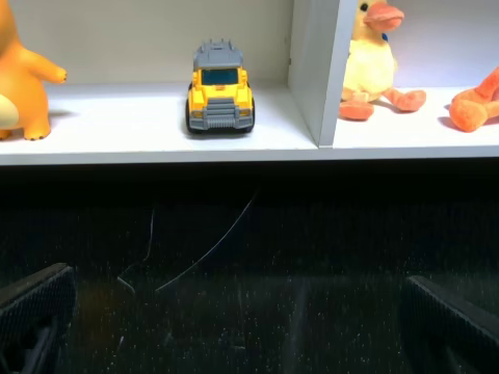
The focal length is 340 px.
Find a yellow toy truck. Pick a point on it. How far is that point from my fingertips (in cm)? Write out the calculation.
Where the fingertips would meet: pixel (220, 312), depth ≈ 9.6 cm
Yellow toy truck: pixel (220, 100), depth ≈ 28.6 cm
Ahead = object depth - fingertip depth = 28.6 - 9.6 = 19.0 cm
Right of the fingertips ≈ 0.1 cm
Down from the fingertips ≈ -11.0 cm
Distance = sqrt(ahead^2 + right^2 + down^2) = sqrt(19.0^2 + 0.1^2 + (-11.0)^2) = 22.0 cm
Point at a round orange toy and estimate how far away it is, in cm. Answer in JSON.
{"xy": [1, 72], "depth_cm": 28.2}
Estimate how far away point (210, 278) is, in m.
0.294
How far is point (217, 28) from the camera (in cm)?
41.3
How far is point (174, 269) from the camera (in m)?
0.304
